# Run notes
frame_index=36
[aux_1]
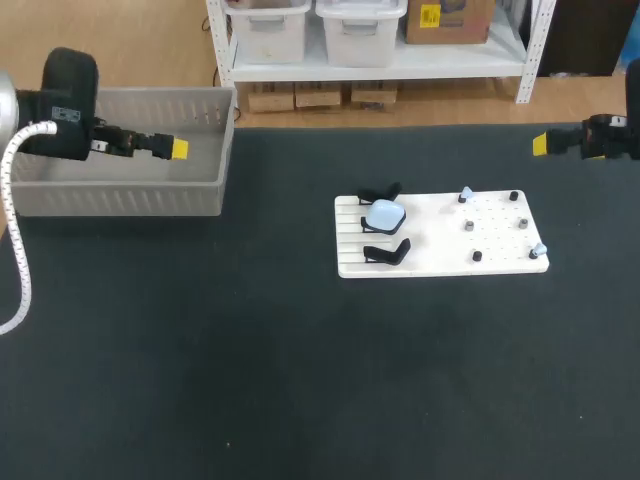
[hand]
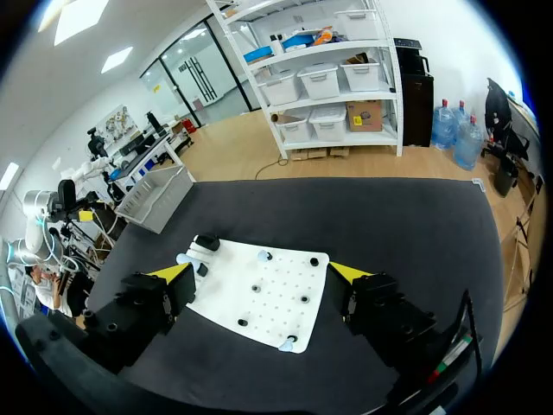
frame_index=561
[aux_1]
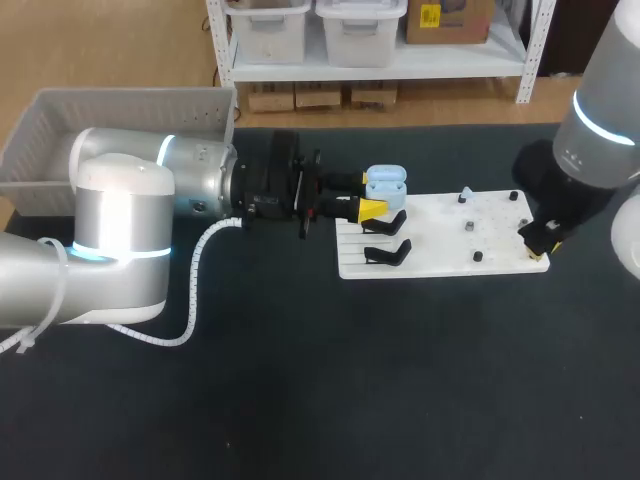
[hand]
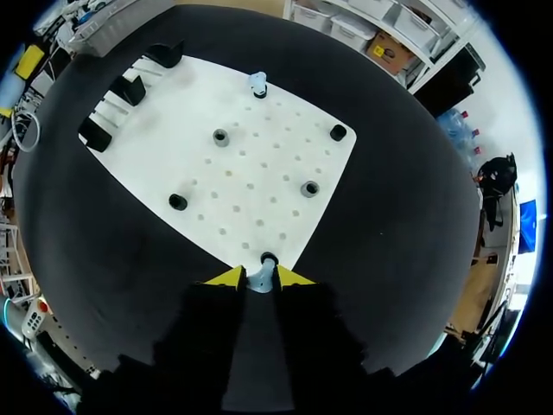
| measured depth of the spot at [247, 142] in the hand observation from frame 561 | 144 mm |
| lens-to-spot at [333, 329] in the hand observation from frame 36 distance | 190 mm |
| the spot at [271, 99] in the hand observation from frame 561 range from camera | 151 mm |
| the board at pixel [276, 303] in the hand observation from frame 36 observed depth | 243 mm |
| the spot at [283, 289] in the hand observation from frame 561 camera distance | 83 mm |
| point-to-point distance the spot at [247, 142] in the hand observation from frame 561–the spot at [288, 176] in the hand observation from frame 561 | 44 mm |
